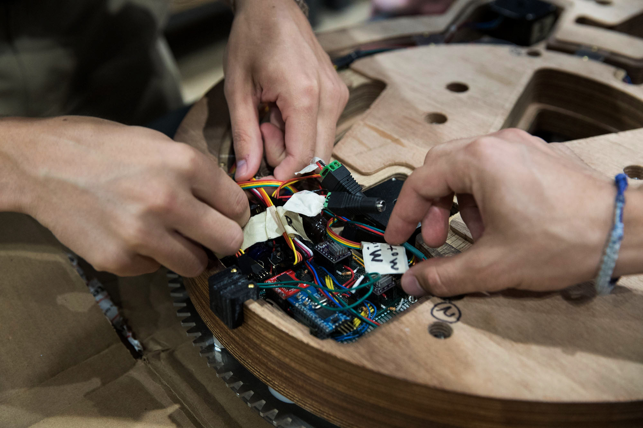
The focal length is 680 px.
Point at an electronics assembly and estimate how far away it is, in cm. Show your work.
Location: (320, 257)
Endpoints: (210, 290), (418, 229)
Size in the image = √((418 - 210)² + (290 - 229)²) = 217 px
True size ≈ 15.2 cm
Distance = focal length × true size / size in the image = 680 × 15.2 / 217 = 47.6 cm
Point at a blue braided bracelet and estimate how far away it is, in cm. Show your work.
Location: (613, 241)
Endpoints: (603, 294), (625, 175)
Size in the image = √((625 - 603)² + (294 - 175)²) = 121 px
True size ≈ 7.2 cm
Distance = focal length × true size / size in the image = 680 × 7.2 / 121 = 40.5 cm
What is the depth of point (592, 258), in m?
0.405
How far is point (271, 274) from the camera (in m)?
0.481
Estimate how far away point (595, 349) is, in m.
0.414
